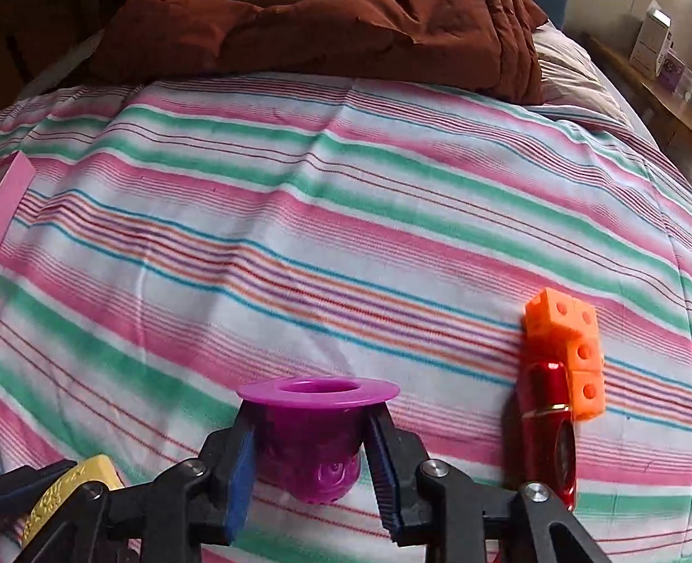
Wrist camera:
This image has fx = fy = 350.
far object pixel column 209, row 510 vs pixel column 537, row 470: pixel column 537, row 470
deeper of pixel column 576, row 138 and pixel column 217, row 407: pixel column 576, row 138
pixel column 83, row 416 z-depth: 11.8 centimeters
estimated depth of pixel column 172, row 371: 13.6 centimeters
viewer distance to pixel column 44, row 341: 13.4 centimeters
Euclidean distance pixel column 576, row 138 to pixel column 537, row 470: 30.4 centimeters
